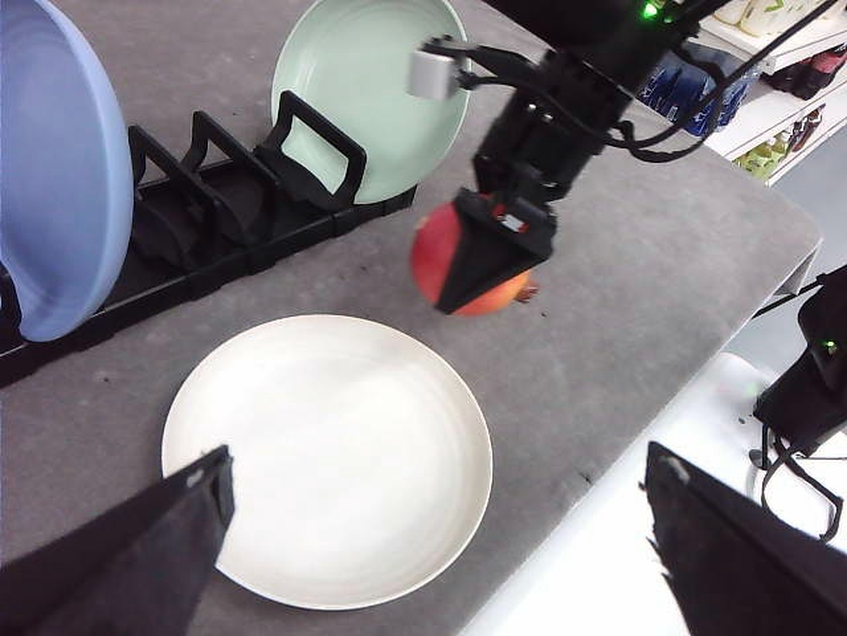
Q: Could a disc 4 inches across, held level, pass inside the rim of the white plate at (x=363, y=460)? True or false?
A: True.
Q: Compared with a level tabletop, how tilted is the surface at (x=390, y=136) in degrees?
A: 51 deg.
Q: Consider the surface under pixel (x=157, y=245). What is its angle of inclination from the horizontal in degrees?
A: 45 deg.
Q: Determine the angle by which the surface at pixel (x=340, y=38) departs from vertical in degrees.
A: 26 deg.
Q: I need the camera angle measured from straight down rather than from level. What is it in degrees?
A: 45 deg.
